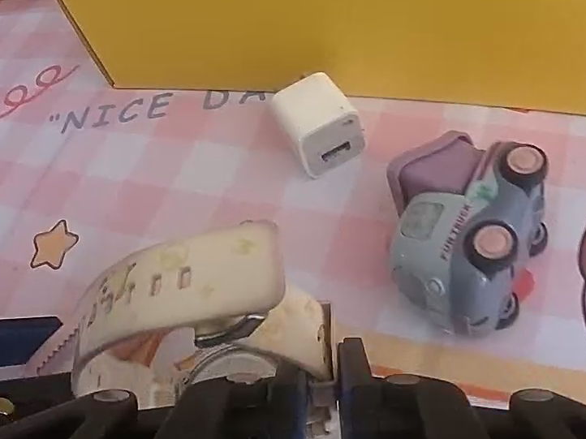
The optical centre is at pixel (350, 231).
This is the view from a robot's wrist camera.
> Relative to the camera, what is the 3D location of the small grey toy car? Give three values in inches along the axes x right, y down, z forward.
(1.7, 0.0, 6.6)
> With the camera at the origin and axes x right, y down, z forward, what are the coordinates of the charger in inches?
(0.0, -1.2, 8.7)
